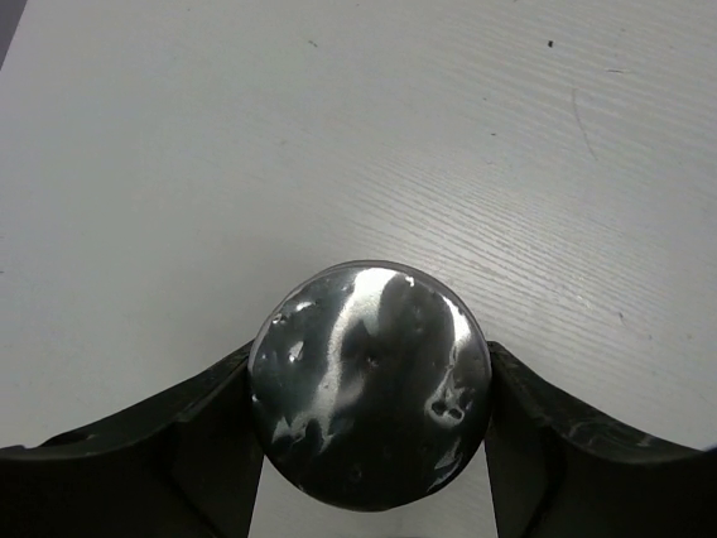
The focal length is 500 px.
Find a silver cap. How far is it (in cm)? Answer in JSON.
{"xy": [366, 385], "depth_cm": 11.6}
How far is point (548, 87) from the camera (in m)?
0.264
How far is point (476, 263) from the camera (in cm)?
26.8
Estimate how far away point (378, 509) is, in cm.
11.6
